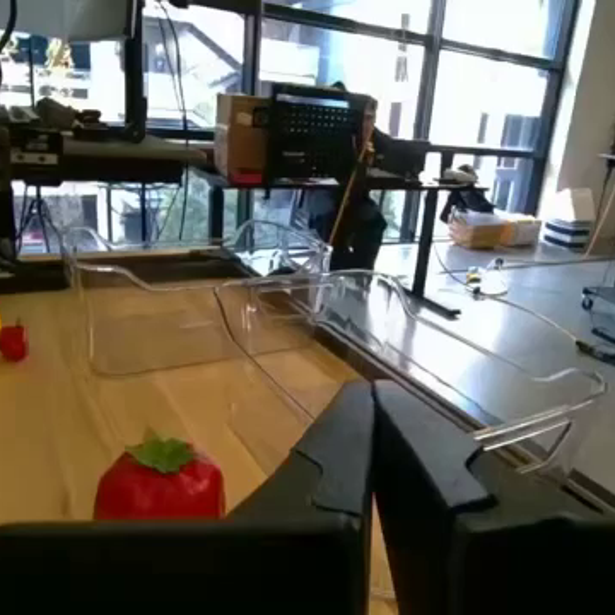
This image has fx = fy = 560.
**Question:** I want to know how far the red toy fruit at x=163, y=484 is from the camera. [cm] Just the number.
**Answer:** 28.4

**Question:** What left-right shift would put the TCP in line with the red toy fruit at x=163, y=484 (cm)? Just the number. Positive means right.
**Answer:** -9.4

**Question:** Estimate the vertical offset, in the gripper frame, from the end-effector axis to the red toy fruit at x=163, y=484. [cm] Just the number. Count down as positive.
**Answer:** +12.8

